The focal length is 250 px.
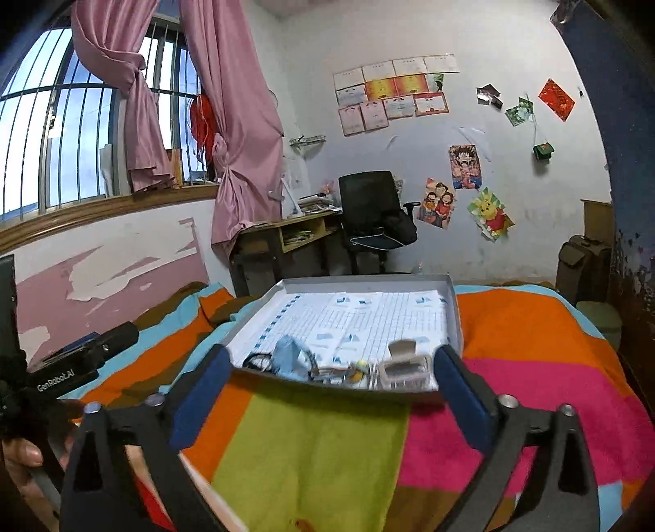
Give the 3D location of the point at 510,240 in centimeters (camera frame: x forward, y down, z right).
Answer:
(167.6, -29.1, 150.2)

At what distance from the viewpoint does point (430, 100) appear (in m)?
1.582

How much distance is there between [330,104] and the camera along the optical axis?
6.296 feet

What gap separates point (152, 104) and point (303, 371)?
4.266ft

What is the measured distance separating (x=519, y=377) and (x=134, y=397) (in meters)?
0.778

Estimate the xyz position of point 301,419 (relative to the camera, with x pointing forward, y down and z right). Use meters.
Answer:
(0.276, 0.179, -0.034)

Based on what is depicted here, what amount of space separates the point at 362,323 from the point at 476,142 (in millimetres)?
1988

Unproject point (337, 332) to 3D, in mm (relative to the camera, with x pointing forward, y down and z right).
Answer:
(385, 87, 13)

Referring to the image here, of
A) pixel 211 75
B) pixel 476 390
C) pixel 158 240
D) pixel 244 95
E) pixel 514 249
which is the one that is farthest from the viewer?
pixel 514 249

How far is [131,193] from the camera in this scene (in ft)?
2.592

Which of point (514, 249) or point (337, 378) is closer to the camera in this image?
point (337, 378)

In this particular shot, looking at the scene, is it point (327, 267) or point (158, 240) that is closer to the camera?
point (158, 240)

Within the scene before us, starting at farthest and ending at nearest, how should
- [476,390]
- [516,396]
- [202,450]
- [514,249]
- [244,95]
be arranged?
[514,249], [244,95], [202,450], [516,396], [476,390]

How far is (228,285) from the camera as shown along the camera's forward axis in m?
1.344

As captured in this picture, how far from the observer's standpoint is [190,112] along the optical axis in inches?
42.98

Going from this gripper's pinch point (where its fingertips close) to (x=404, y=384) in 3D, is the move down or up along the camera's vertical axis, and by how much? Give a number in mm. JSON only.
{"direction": "down", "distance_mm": 75}

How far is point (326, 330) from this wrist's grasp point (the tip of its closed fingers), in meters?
0.270

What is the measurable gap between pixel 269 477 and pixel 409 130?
2.227 metres

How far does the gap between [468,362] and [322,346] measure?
207 millimetres

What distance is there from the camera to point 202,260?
117.6 cm

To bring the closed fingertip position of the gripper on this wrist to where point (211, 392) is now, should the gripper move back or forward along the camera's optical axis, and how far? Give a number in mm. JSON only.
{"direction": "back", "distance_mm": 43}

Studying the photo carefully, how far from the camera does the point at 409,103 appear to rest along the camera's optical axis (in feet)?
5.458

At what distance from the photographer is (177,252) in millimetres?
1036

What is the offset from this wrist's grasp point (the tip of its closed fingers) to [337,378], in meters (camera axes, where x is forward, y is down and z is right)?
(0.147, 0.083, 0.008)

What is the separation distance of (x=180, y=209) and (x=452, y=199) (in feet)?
6.253

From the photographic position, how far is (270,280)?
1.314 metres

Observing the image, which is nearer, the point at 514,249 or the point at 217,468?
the point at 217,468
